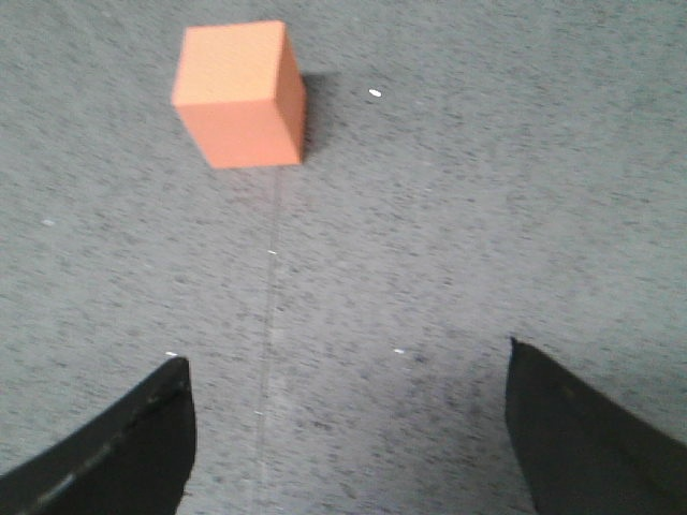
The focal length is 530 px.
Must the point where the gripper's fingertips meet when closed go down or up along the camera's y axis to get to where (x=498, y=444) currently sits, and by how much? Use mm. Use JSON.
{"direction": "down", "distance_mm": 64}

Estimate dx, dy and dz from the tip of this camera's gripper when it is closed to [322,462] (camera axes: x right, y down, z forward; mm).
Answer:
(-12, 76, 147)

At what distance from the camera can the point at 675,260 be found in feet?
0.941

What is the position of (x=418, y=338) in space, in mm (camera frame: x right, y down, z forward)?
(42, 50, 285)

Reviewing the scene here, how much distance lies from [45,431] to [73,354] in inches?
1.67

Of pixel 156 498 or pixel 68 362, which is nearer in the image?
pixel 156 498

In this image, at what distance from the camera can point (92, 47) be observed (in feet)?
1.379

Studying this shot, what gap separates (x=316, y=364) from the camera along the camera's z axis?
28.5 centimetres

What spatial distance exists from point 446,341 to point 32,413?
229mm

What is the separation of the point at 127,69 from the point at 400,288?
27.4 cm

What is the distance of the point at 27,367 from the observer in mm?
305

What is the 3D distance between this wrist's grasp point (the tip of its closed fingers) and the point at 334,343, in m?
0.174

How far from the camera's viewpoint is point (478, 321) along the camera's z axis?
0.285 metres

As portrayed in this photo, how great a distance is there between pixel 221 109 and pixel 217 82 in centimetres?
1.7

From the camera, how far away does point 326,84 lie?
0.375 m

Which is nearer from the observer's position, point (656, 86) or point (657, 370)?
point (657, 370)

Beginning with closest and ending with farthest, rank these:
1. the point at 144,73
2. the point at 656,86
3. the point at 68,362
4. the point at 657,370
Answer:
the point at 657,370 → the point at 68,362 → the point at 656,86 → the point at 144,73

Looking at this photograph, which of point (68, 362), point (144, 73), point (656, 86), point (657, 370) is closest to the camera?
point (657, 370)

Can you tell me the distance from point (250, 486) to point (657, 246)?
0.819 ft

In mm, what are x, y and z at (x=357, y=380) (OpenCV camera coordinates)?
(9, 71, 279)

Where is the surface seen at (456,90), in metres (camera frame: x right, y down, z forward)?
(0.079, -0.104, 0.357)

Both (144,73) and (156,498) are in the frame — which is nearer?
(156,498)

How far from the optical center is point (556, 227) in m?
0.304

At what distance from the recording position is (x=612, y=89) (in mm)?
342

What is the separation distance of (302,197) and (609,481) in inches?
10.81

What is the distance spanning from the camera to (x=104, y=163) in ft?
1.202

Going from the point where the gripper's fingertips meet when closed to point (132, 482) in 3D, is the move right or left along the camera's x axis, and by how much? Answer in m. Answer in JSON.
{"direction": "left", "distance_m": 0.036}
